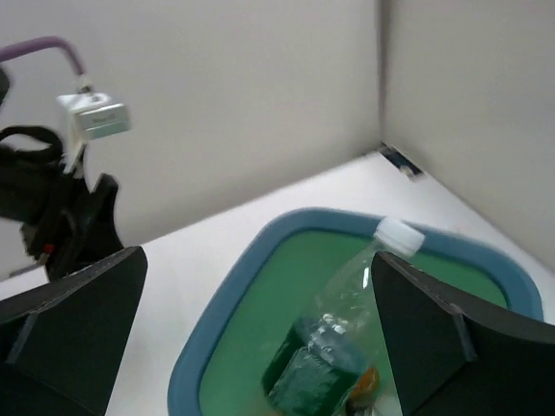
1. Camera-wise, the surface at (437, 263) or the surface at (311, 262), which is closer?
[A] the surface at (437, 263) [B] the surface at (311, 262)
A
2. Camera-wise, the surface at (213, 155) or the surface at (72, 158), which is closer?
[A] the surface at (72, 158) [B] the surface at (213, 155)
A
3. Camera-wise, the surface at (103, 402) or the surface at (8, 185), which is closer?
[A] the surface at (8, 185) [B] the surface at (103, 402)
B
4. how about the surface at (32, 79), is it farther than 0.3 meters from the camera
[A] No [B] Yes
B
